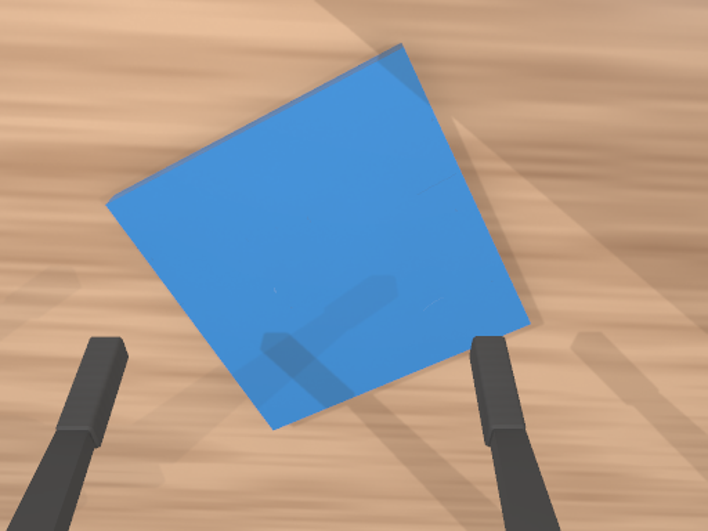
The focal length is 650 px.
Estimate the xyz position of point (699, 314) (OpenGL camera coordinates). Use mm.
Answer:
(97, -14, -183)

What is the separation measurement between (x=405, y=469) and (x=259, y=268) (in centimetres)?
8.7

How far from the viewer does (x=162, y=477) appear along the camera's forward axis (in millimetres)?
211

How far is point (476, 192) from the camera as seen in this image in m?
0.166

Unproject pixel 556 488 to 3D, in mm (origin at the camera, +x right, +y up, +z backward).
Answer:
(67, -74, -214)

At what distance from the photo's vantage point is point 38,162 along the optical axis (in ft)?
0.531

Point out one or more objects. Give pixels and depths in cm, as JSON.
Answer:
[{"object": "tile", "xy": [327, 244], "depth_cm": 16.5}]

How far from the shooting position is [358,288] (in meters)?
0.171

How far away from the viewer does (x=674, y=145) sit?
6.33 inches

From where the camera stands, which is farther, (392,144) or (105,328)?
(105,328)

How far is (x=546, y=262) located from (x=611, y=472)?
0.272 ft

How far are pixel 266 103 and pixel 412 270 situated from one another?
0.183 ft

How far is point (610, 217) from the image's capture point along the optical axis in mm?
170

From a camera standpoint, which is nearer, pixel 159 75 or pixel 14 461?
pixel 159 75

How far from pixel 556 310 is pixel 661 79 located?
6.6cm

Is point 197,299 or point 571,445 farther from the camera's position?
point 571,445

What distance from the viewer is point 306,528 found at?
0.222 m

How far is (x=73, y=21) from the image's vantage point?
147 millimetres
